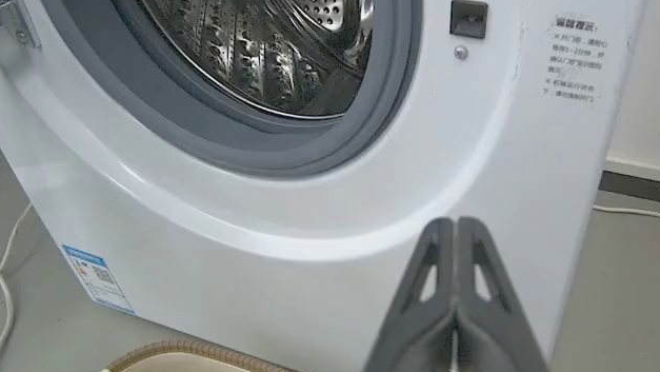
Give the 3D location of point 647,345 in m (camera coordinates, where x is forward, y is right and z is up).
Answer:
(0.625, 0.429, -0.218)

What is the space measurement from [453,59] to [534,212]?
11.8 cm

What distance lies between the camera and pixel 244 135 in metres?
0.512

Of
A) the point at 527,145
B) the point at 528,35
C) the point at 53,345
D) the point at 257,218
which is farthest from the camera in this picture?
the point at 53,345

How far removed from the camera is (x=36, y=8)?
502 millimetres

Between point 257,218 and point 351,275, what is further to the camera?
point 257,218

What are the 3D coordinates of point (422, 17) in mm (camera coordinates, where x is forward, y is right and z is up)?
(328, 59, 108)

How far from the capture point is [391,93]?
36.4 cm

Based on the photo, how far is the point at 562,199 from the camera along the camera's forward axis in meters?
0.320

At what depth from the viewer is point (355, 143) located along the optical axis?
1.337 ft

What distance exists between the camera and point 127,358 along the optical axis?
54.3cm

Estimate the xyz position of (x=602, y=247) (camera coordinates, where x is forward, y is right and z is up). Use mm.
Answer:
(779, 445, -100)

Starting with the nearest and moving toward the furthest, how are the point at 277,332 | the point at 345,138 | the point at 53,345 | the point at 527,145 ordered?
the point at 527,145, the point at 345,138, the point at 277,332, the point at 53,345

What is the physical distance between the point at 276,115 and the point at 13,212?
2.324 feet

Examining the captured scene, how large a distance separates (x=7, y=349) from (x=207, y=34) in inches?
20.96

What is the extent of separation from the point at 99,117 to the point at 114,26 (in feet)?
0.292

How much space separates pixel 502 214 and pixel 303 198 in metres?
0.191

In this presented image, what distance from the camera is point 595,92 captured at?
0.271 m

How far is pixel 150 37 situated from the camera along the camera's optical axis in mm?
548

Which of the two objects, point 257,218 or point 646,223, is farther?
point 646,223

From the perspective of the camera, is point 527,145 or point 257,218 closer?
point 527,145

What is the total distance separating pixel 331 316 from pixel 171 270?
0.666 ft

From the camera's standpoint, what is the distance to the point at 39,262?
3.008 feet
